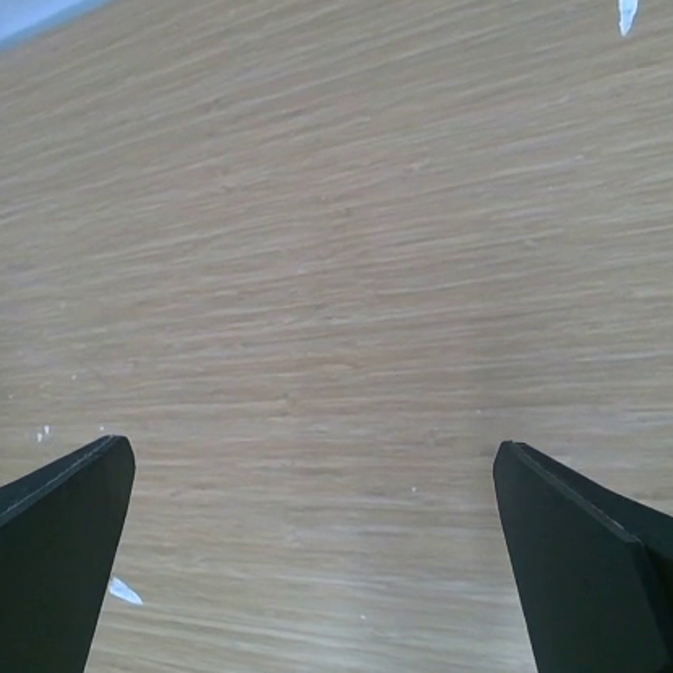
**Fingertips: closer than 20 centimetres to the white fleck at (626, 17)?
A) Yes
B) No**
B) No

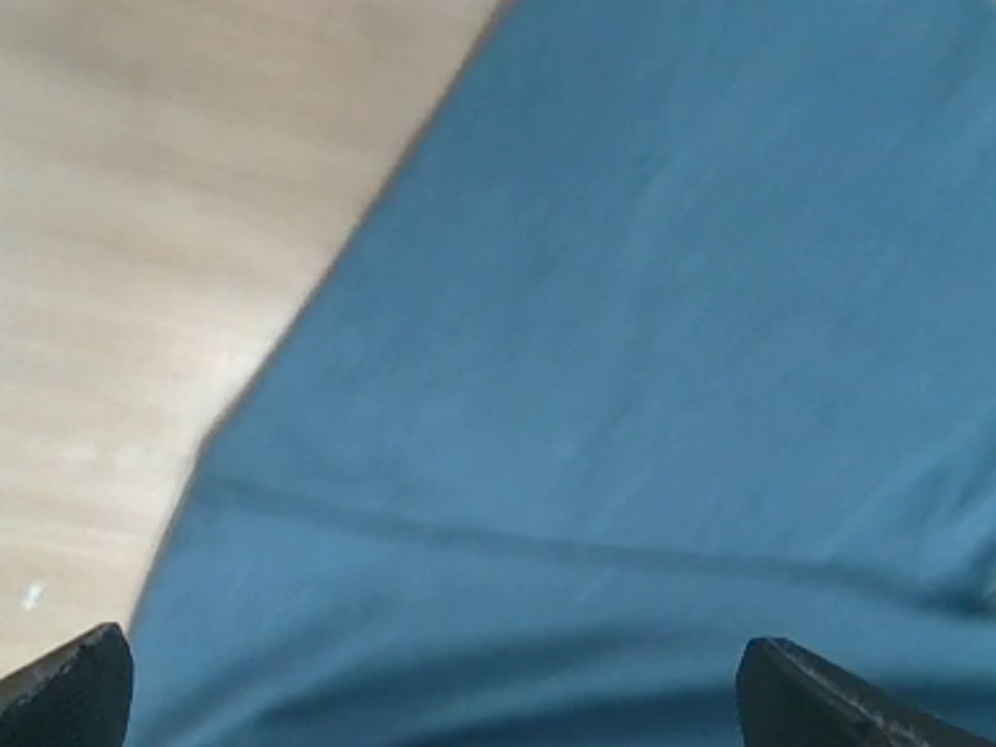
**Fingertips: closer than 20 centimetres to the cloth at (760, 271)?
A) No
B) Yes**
B) Yes

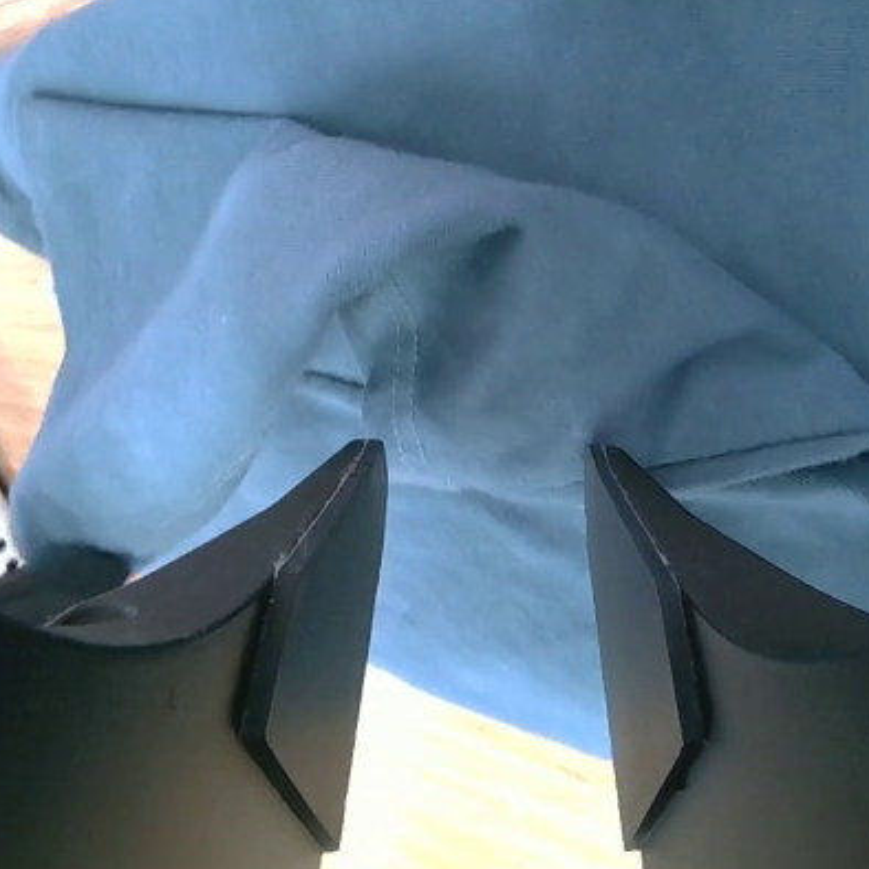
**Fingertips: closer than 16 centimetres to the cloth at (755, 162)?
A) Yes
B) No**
A) Yes

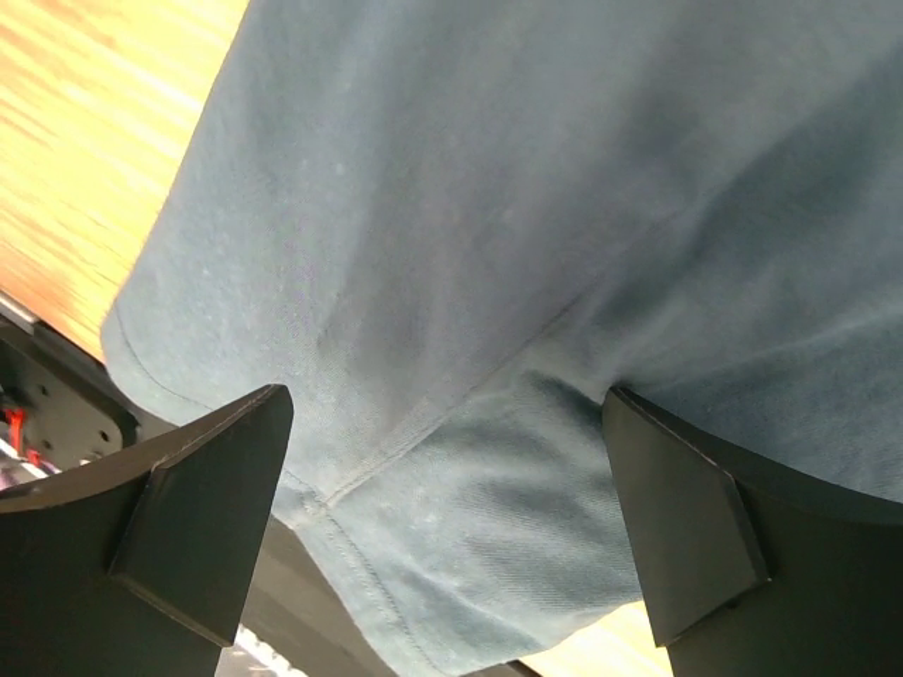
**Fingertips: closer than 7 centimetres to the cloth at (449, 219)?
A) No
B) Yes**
B) Yes

